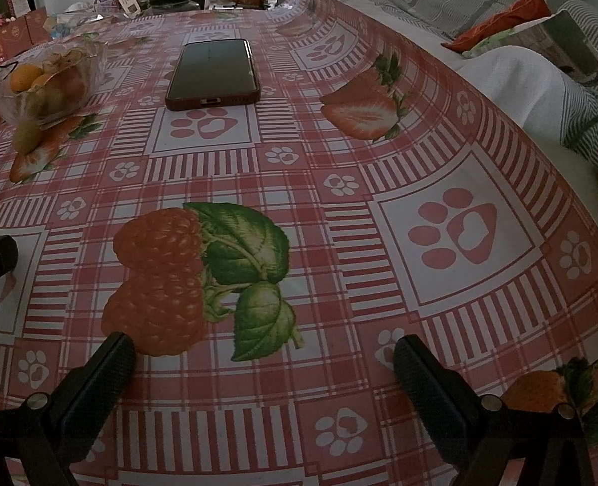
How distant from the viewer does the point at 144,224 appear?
5.39 inches

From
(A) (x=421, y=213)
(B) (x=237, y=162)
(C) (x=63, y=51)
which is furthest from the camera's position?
(C) (x=63, y=51)

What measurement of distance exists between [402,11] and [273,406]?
1.72 meters

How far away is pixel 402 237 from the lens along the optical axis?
0.14m

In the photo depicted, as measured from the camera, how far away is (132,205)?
0.472ft

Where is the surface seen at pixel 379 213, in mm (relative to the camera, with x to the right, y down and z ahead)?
(42, -15, 155)

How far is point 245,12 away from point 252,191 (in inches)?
18.52

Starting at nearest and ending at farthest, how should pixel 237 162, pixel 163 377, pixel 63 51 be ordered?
pixel 163 377, pixel 237 162, pixel 63 51

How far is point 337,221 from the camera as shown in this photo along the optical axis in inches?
5.91

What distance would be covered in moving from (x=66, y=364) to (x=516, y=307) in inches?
7.41

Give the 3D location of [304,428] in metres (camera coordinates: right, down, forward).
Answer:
(0.003, 0.064, 0.093)

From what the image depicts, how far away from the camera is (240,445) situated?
3.44 inches

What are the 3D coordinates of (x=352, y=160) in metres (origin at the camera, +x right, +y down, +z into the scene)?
(0.033, -0.049, 0.180)

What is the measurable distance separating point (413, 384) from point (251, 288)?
73mm

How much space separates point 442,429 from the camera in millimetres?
69

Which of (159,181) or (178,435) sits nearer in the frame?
(178,435)

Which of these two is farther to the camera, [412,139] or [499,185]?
[412,139]

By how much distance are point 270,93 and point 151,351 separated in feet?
0.68

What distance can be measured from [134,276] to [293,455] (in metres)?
0.10

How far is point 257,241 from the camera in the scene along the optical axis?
138 mm

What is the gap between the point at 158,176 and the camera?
159 mm

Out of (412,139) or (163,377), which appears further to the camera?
(412,139)

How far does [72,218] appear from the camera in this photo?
0.13m
